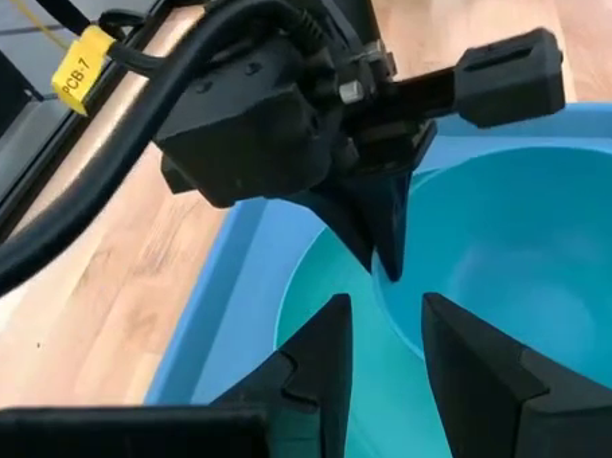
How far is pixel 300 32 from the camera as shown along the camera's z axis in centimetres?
13.3

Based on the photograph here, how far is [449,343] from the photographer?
81mm

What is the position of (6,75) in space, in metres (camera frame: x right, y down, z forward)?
(-1.539, -0.790, 2.362)

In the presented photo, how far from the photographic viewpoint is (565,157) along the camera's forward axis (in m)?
0.21

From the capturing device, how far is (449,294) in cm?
24.9

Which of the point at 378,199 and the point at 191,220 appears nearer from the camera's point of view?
the point at 378,199

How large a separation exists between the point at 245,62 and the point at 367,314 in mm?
210

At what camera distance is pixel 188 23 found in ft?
2.13

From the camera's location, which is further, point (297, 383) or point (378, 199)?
point (378, 199)

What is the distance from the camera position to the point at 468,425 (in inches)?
2.90

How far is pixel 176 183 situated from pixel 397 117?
0.11m

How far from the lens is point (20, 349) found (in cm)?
36.6

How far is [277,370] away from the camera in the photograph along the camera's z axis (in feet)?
0.23

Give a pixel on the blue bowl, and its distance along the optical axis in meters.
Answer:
(580, 254), 0.224 meters

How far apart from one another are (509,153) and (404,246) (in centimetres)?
7.5

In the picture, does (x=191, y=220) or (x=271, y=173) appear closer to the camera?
(x=271, y=173)

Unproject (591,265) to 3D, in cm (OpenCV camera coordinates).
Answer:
(15.3, 1.9, 22.0)

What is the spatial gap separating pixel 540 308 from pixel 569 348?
2.5 cm
